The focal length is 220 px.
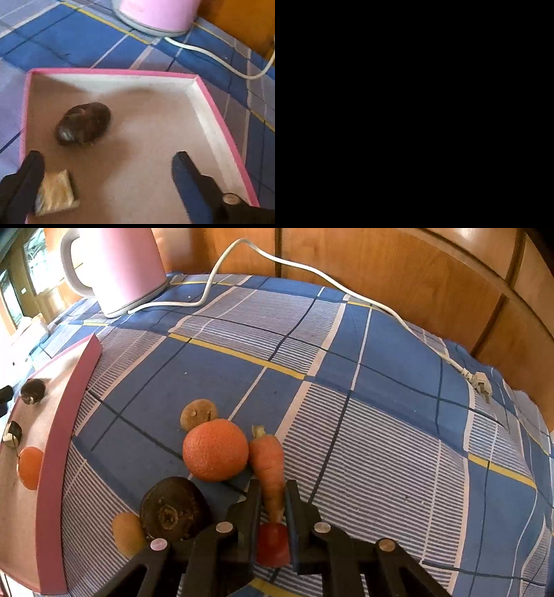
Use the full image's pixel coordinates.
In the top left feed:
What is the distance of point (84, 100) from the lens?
21.3 cm

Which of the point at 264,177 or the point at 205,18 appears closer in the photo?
the point at 264,177

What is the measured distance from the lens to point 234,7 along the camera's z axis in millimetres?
416

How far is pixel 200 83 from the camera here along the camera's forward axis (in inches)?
9.79

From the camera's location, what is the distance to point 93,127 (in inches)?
6.82

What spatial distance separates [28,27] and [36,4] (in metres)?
0.07

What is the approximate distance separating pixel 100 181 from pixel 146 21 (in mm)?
242

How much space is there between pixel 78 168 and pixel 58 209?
0.163 ft

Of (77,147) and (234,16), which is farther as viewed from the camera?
(234,16)

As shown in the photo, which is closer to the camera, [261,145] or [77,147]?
[77,147]

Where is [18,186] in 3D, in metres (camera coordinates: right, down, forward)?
(-0.046, 0.031, 0.074)

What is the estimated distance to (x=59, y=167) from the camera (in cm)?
16.6

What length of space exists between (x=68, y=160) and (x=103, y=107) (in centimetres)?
5.6

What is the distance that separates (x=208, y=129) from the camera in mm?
235

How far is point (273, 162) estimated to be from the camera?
263mm

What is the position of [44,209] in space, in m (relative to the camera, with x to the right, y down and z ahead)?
(-0.055, 0.062, 0.119)

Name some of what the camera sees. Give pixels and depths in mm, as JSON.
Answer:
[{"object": "dark brown fruit", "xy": [83, 124], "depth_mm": 168}, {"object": "pink-rimmed tray", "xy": [216, 116], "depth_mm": 226}, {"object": "yellowish wrapped block", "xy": [57, 192], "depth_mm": 128}]

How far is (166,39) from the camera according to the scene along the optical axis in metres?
0.33
